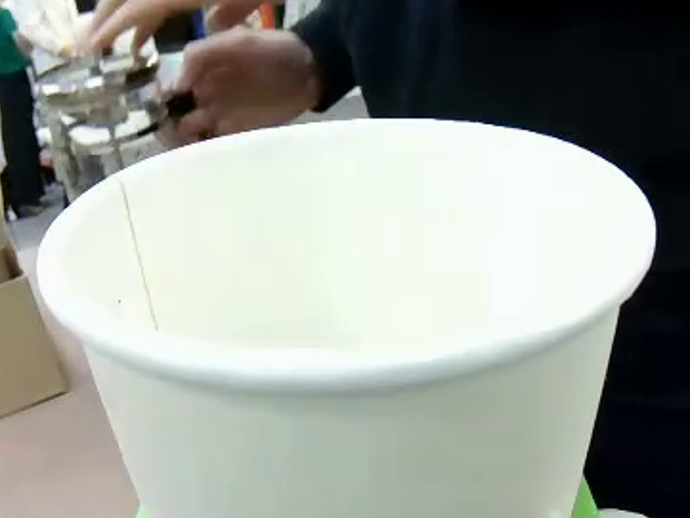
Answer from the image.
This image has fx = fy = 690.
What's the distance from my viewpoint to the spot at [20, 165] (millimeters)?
4287
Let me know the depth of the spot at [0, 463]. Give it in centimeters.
39.0
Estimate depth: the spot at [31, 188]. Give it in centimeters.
435.6
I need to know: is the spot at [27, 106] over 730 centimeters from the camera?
no
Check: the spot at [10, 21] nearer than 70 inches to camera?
no
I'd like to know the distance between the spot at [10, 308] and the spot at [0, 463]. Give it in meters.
0.103
